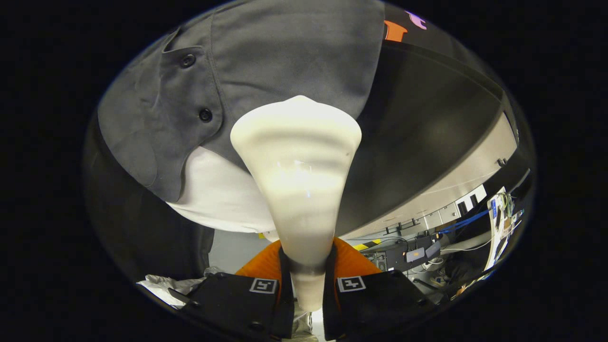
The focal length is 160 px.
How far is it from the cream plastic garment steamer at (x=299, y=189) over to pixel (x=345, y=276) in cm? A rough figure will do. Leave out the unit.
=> 8
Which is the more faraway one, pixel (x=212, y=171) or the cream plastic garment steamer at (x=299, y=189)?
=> pixel (x=212, y=171)
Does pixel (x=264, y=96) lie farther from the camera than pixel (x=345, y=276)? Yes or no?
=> yes
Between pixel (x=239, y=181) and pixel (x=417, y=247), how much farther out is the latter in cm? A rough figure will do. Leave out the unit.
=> 59
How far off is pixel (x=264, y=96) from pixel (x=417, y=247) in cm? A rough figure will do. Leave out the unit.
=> 123
